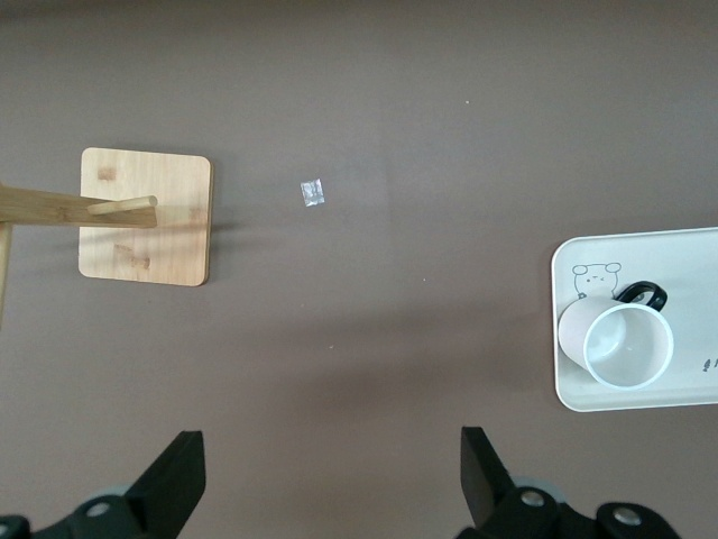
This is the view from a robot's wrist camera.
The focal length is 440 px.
- Where along the depth axis is point 72,154, counting from the camera? Use cm. A rough figure will do.
- about 54 cm
- Camera distance of the small silver scrap @ 313,192? Use cm. A rough figure will do.
- about 54 cm
- Is it point 633,522 or the cup @ 624,344 that's closer to the camera?
- point 633,522
- Camera-to-point 389,473 range? Use cm. A rough figure will do.
- about 56 cm
- Please compute the straight-line distance between point 134,47 and point 633,522. Use cm. A rough figure will do.
- about 64 cm
- How far off is point 467,407 from whoever took this picture? Use cm. A rough figure will do.
- about 55 cm
- How far is point 134,47 from me, looking through this camera? Use cm. A rough figure will do.
- about 53 cm
